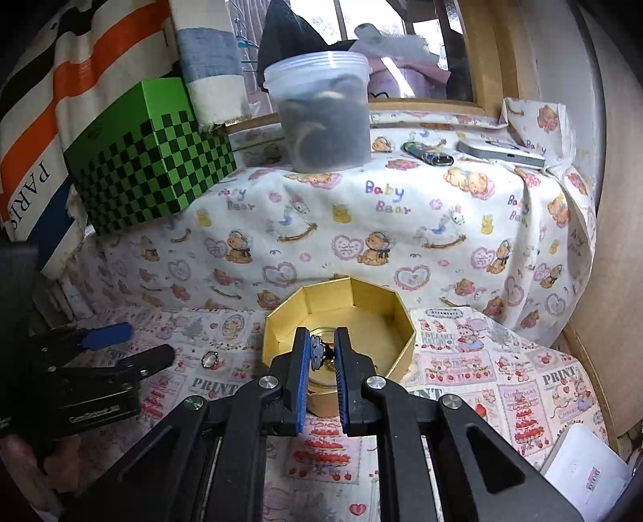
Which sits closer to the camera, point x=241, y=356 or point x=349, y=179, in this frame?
Point x=349, y=179.

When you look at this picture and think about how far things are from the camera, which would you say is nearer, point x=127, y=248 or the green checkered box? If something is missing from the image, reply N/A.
The green checkered box.

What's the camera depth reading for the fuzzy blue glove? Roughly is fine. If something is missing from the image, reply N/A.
N/A

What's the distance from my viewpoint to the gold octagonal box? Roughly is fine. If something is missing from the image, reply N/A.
About 157 mm.

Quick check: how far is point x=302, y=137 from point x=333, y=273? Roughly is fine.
About 129 mm.

